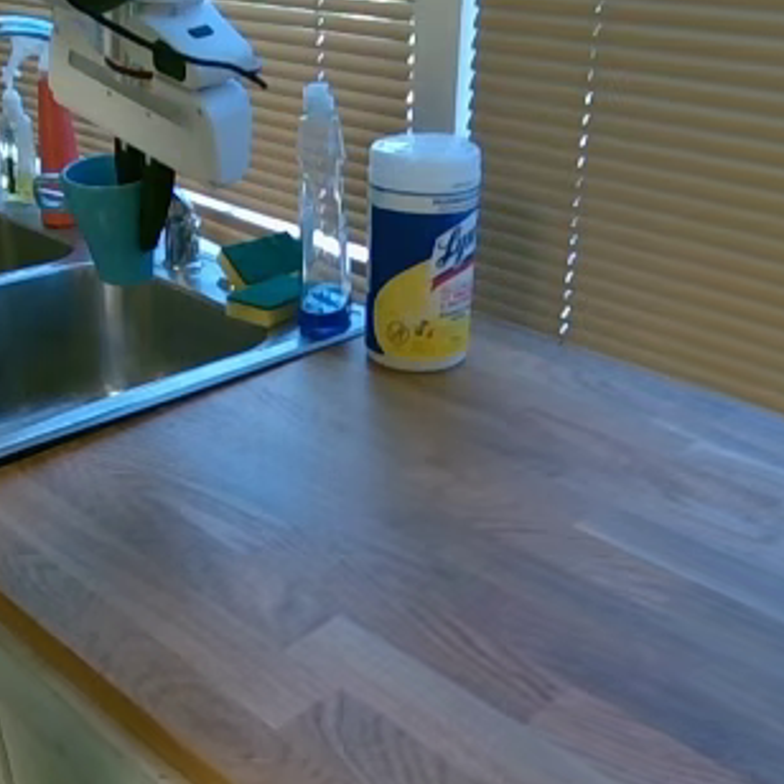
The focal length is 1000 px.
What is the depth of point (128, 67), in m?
0.757
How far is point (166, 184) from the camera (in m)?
0.843
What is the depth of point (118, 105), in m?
0.801
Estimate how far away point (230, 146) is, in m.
0.758
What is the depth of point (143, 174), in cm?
83.3
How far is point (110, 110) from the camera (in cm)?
80.9
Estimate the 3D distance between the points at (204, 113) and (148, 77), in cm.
6.3
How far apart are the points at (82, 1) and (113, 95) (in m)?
0.166
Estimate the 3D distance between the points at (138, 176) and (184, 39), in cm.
14.5
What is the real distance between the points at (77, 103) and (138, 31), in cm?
13.4
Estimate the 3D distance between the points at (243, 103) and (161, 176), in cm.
11.2
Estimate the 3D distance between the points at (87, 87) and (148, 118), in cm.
7.1
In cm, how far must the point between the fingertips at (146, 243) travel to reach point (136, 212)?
3.5
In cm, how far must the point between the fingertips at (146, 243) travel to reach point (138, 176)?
6.8
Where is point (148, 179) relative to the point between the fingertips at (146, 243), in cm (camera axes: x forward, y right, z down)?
-6.1, 1.4, -3.6
